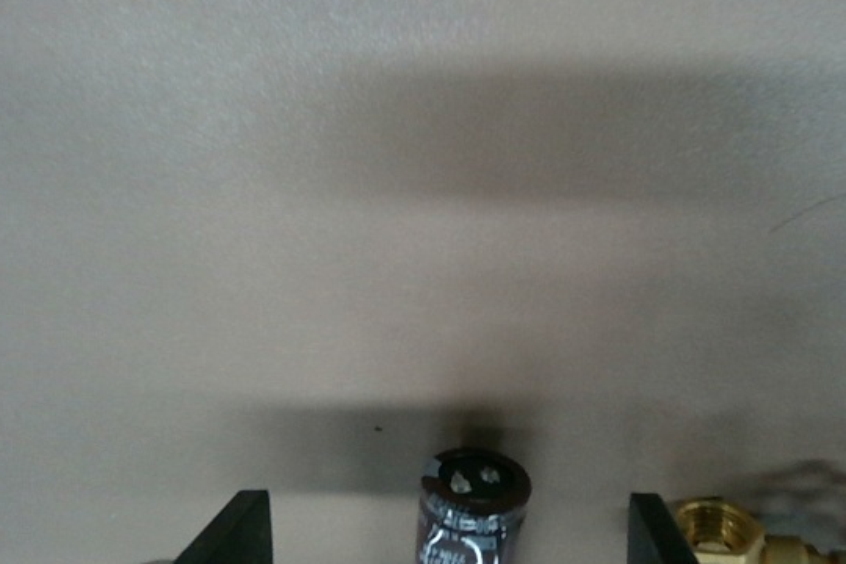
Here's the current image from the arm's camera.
What's the distance from my viewpoint to the electrolytic capacitor in centimeters? Roughly is fine.
16
